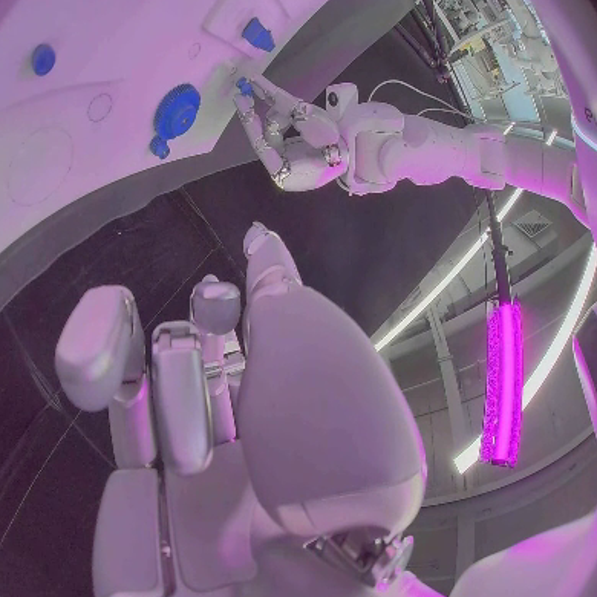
- What's the distance to pixel (187, 135) from the camera position? Measure in millimetres.
- Depth: 252 millimeters.
- I need to know: is pixel (167, 184) nearer the camera than pixel (438, 389) is? Write 1 for yes and 0 for no.
- 1
- please estimate depth for pixel (233, 153)
Measure in millimetres.
- 475 millimeters, roughly.
- Straight-line distance, pixel (167, 184) to pixel (187, 135)? Measure in millimetres.
- Straight line: 93 millimeters.
- Given 200 millimeters, is pixel (227, 98) nearer the camera than that? Write 1 for yes and 0 for no.
- 0
- Give the depth of pixel (426, 342) relative to the camera. Measure in millimetres.
- Roughly 2682 millimeters.
